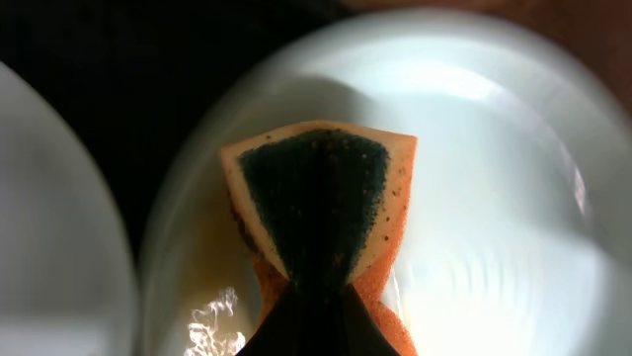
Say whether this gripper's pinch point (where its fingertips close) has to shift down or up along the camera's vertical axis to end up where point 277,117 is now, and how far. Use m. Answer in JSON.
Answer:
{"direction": "up", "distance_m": 0.057}

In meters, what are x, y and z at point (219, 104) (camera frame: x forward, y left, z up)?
(0.116, 0.036, 0.027)

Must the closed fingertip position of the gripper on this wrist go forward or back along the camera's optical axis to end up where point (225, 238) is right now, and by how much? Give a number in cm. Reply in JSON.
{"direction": "forward", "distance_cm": 2.8}

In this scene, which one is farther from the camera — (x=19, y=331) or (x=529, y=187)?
(x=529, y=187)

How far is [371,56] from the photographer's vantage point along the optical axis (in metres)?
0.11

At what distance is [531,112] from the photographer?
0.413 feet

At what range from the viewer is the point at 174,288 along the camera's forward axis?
11.8 centimetres

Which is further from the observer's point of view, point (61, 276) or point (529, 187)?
point (529, 187)

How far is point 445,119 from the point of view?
0.403 ft

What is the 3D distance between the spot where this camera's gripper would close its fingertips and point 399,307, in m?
0.04

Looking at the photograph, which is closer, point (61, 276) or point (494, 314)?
point (61, 276)

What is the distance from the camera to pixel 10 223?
0.10 meters

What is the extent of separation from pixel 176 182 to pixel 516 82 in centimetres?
13.2

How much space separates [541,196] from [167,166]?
14.6 cm

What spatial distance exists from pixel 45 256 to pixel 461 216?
0.470 ft

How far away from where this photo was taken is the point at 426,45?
114mm

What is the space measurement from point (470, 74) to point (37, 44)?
0.487ft

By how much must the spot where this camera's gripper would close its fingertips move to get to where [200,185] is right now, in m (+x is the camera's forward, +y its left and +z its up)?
(0.020, 0.041, 0.031)

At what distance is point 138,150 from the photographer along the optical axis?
4.30 inches

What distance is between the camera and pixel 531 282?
132 mm

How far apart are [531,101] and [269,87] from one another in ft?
0.33

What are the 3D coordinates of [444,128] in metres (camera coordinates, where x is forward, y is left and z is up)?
(0.123, -0.049, 0.020)

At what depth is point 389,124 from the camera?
0.12 metres

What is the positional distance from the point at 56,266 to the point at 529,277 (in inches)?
6.77

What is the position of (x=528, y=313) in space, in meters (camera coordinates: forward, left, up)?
(0.132, -0.087, -0.056)
